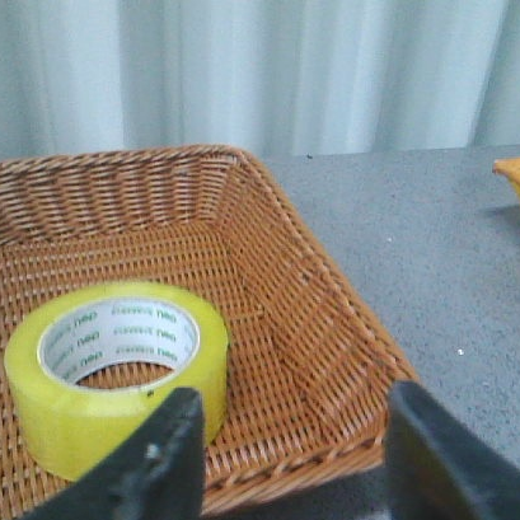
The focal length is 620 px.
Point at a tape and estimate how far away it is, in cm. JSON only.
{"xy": [95, 327], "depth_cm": 35.3}
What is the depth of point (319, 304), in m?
0.378
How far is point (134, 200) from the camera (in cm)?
50.1
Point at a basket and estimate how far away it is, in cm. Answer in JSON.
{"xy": [14, 234], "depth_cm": 47.2}
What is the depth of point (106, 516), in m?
0.068
